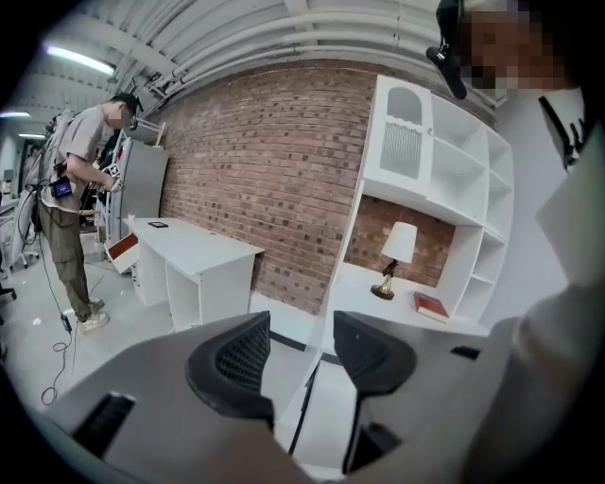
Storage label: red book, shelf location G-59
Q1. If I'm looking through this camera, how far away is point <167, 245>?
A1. 64.6 cm

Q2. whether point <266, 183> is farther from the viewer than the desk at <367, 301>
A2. Yes

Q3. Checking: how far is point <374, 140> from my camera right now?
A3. 51.0 cm

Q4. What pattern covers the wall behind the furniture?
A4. Reddish-brown brick pattern

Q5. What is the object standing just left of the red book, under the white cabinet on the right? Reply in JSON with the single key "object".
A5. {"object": "table lamp"}

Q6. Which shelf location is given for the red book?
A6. G-59

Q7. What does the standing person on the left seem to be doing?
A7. Working with handheld equipment by an open drawer

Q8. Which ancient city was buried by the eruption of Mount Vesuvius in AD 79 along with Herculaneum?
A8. Pompeii was buried along with Herculaneum in that eruption.

